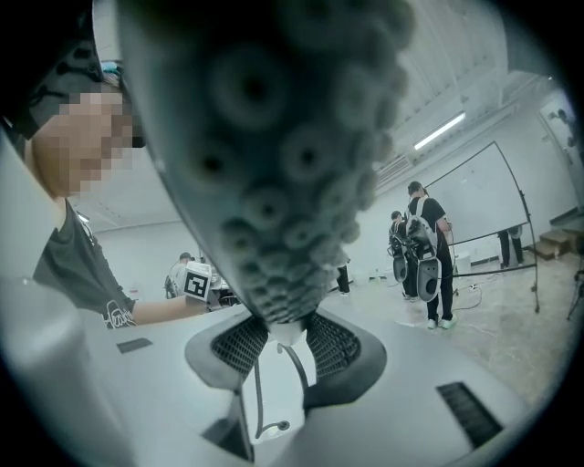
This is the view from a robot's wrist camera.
Is pixel x=175, y=225 in front of pixel x=373, y=279, as seen from the camera? (yes/no)
Yes.
Taking depth into account, what's the distance between pixel x=164, y=252 and pixel x=396, y=176?
5.88m.
Let me know the depth of pixel x=366, y=256.
4.12m.
What's the distance between pixel x=395, y=183 and pixel x=366, y=256?
2.38m.
If you measured from the camera, would pixel x=380, y=228 or pixel x=164, y=252 be closer?
Pixel x=164, y=252.
So how far is pixel x=373, y=279 from pixel x=380, y=228?
1.64m.
I need to know: is pixel x=395, y=183 over 6.7m from the camera? (yes/no)
No.
please estimate depth for pixel x=396, y=176
2.74m.
